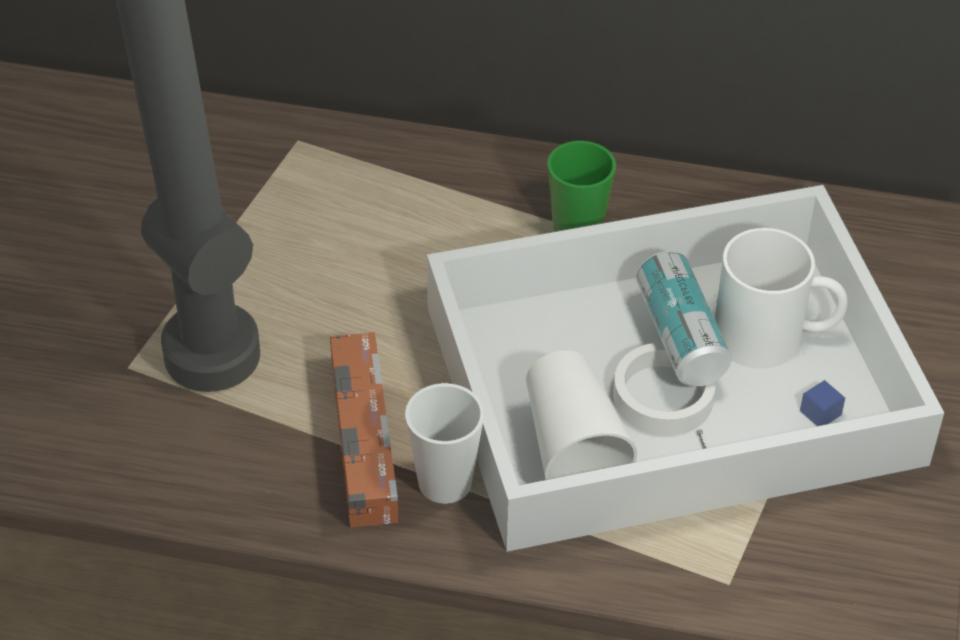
How far does the cup at (574, 418) lie from the point of view of this shot?
(A) 179 centimeters
(B) 117 centimeters
(C) 273 centimeters
Answer: A
How far does the can at (683, 319) lie from the point of view of this shot?
(A) 355 centimeters
(B) 187 centimeters
Answer: B
How far does the spot at (435, 467) lie from the point of view of this shot?
(A) 354 centimeters
(B) 178 centimeters
Answer: B
How far does the spot at (598, 181) lie from the point of view of this shot?
(A) 202 centimeters
(B) 298 centimeters
Answer: A
How far does the spot at (303, 417) lie from the point of view of this shot?
(A) 108 centimeters
(B) 189 centimeters
(C) 62 centimeters
Answer: B
